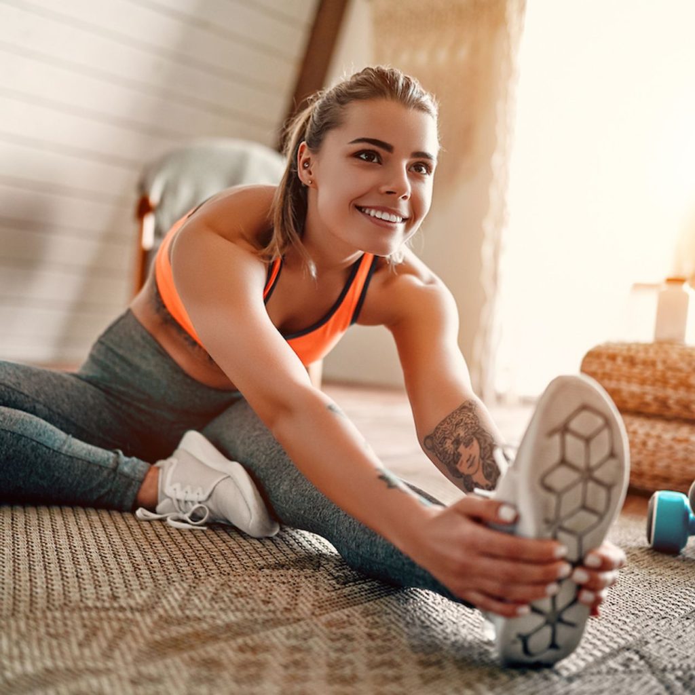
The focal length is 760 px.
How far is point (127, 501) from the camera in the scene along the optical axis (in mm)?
1166

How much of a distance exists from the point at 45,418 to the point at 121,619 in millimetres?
572

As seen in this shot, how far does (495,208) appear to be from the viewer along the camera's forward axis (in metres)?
3.11

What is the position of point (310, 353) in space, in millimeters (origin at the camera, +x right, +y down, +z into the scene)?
(-64, 11, 1301)

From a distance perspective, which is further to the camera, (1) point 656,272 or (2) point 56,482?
(1) point 656,272

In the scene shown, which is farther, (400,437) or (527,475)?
(400,437)

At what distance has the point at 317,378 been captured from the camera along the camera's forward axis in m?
2.43

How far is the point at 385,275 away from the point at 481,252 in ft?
6.72

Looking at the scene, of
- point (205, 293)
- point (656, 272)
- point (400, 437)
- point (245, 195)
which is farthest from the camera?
point (656, 272)

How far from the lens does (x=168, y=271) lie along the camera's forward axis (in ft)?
4.26

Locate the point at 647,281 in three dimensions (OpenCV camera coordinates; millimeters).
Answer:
(1106, -244, 2781)

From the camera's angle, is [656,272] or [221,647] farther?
[656,272]

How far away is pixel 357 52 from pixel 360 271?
2.59 m

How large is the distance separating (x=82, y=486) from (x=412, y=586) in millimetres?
581

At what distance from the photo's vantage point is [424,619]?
2.65ft

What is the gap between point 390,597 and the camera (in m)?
0.86

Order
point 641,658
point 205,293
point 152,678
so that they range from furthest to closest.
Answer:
point 205,293, point 641,658, point 152,678

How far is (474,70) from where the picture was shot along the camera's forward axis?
10.0ft

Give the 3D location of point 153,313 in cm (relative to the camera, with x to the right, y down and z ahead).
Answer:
(-34, -6, 133)

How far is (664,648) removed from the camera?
789mm

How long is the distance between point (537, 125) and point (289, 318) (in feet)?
7.05

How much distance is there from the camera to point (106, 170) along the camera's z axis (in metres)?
3.01

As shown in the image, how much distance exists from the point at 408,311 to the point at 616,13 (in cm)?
215
